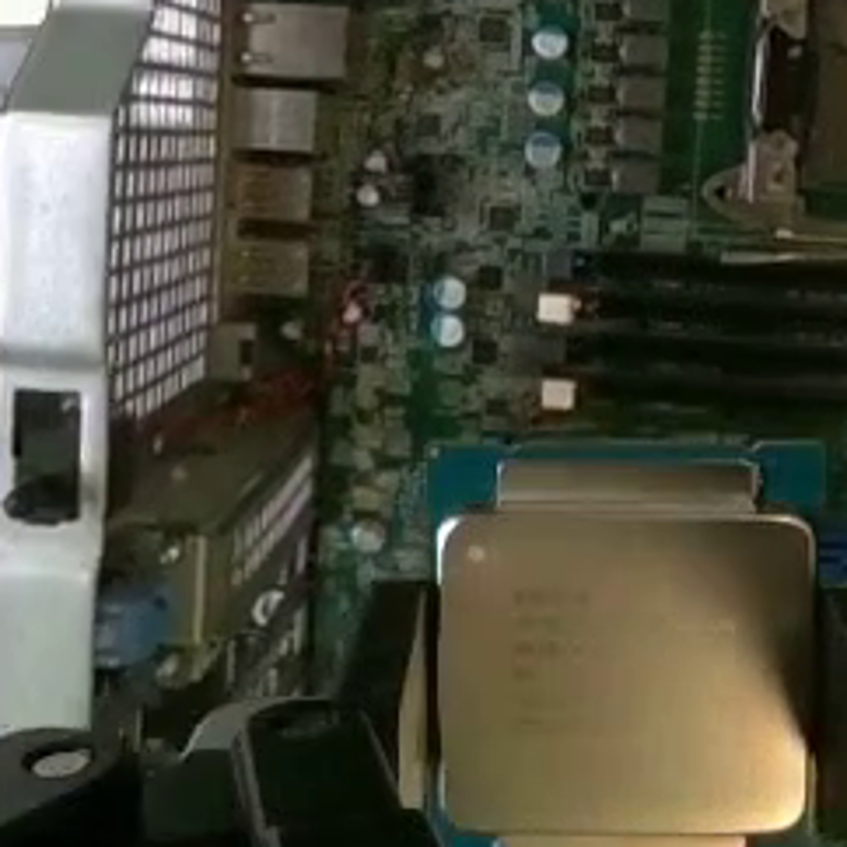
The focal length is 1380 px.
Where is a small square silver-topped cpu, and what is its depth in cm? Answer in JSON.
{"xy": [624, 656], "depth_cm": 13.8}
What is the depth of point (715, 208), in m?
0.342
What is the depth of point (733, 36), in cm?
34.0
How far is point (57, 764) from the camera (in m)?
0.096
